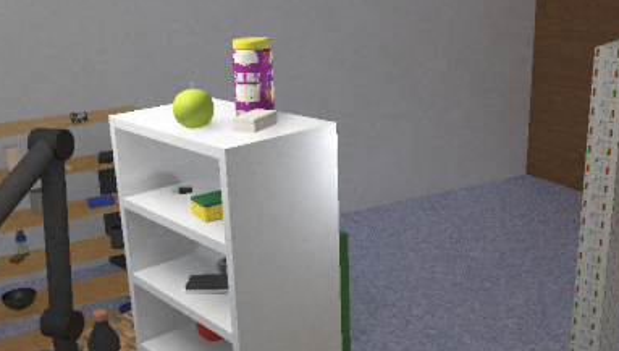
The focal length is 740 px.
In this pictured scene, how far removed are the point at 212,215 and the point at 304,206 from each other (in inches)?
6.32

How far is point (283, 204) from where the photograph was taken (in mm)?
1201

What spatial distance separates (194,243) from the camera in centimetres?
154.2

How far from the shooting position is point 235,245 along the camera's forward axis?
1.15 m

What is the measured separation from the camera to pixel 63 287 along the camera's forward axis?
1.66 meters

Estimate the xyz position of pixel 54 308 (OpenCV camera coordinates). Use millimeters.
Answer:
(-582, 303, 1658)

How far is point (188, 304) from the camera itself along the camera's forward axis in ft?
4.31

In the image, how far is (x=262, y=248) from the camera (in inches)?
46.82

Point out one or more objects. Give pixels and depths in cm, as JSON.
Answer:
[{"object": "block", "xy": [254, 120], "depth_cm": 119.1}, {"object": "jar", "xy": [252, 75], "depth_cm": 126.3}]

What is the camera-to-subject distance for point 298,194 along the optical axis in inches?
47.97

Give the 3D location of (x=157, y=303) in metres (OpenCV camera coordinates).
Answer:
(-0.313, 0.263, 1.508)

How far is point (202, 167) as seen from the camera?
1.52m
